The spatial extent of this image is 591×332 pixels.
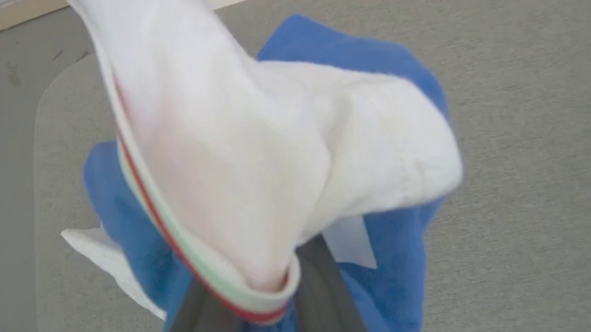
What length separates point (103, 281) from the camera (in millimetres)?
293

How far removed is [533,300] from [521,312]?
0.46 inches

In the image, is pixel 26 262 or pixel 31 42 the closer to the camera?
pixel 26 262

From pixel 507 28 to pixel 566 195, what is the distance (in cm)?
14.1

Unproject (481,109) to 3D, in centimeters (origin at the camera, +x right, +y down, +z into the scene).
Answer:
(14.4, -4.5, 28.3)

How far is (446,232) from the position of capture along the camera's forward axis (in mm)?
265

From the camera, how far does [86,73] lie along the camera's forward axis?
1.173 ft

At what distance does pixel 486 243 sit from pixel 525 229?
0.029 meters

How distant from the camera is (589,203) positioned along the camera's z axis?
261mm

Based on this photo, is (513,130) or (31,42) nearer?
(513,130)

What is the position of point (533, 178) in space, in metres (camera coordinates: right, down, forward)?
(0.174, 0.009, 0.268)

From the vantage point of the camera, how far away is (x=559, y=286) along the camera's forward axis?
9.92 inches

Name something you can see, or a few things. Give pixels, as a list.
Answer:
- white sleeve (227,156)

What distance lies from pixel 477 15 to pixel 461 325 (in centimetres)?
24.9

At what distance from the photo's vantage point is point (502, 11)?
0.304 meters

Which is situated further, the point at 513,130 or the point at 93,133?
the point at 93,133

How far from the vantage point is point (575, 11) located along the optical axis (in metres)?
0.297

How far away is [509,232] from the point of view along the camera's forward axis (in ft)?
0.858
